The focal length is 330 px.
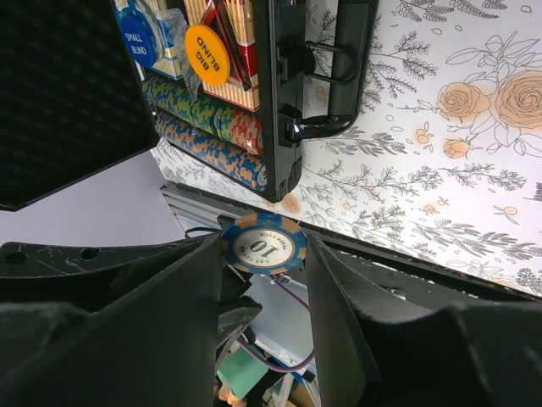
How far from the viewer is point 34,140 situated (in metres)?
0.38

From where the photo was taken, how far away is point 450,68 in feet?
0.75

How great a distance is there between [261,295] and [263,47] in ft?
1.92

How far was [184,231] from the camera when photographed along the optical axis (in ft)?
2.77

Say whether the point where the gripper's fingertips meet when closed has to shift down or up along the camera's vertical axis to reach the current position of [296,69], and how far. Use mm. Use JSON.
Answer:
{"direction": "up", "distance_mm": 125}

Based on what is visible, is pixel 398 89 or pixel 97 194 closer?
pixel 398 89

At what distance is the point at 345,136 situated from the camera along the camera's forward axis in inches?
12.76

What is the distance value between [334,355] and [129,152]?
1.449ft

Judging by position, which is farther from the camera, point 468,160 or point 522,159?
point 468,160

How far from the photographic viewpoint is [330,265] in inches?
4.02

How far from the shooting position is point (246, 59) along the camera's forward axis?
0.26 meters

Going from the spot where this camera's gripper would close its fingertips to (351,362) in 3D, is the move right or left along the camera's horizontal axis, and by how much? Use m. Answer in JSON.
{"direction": "right", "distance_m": 0.019}

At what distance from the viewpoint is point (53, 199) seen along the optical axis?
619mm

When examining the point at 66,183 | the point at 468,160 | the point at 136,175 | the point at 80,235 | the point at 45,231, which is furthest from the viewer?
the point at 136,175

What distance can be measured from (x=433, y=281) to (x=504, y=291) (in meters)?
0.07

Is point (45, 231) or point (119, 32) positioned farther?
point (45, 231)

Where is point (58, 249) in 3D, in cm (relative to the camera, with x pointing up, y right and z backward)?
(-2.3, -11.1, -17.2)

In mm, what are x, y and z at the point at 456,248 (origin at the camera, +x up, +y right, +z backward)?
(-42, 180, -317)

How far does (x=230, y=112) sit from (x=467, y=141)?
20.6 cm

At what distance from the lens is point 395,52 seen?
24.6 cm

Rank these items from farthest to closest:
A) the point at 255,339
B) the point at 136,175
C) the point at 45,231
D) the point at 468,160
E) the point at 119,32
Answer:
the point at 255,339
the point at 136,175
the point at 45,231
the point at 119,32
the point at 468,160

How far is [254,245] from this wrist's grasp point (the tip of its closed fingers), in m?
0.005

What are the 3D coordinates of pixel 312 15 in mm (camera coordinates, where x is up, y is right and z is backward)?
(155, 36, -270)

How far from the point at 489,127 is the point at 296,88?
0.506ft

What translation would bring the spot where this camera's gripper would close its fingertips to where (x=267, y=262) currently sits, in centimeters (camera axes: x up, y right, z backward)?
(-1.0, 0.1, -1.0)

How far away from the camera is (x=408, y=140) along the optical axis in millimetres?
282

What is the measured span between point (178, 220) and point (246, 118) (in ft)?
1.83
